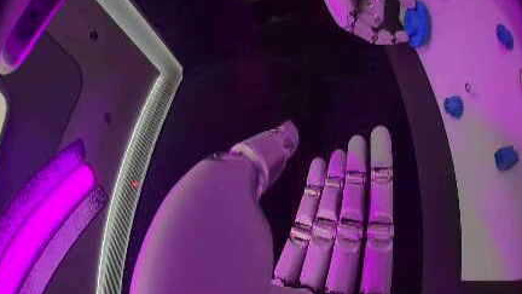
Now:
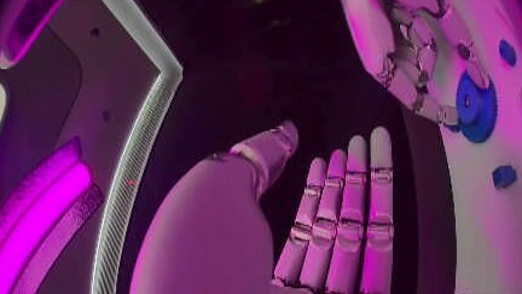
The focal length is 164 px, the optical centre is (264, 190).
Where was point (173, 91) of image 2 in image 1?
[173, 92]
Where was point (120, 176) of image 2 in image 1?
[122, 177]
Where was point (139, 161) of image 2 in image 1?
[141, 162]
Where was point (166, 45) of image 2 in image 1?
[165, 46]
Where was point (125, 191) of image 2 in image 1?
[128, 192]
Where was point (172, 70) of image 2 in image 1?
[172, 71]
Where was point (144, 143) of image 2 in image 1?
[146, 144]
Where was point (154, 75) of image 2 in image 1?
[153, 76]
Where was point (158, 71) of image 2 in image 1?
[158, 72]
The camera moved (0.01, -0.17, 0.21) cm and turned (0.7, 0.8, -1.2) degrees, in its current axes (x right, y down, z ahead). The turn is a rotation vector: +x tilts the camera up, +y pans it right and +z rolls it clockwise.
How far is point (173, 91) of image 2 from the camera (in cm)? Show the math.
Match in image 1: (173, 92)
Lens distortion: too large to triangulate
Depth ≈ 146.3 cm
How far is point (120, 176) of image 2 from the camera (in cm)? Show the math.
Match in image 1: (122, 177)
Lens distortion: too large to triangulate
Depth ≈ 102.7 cm
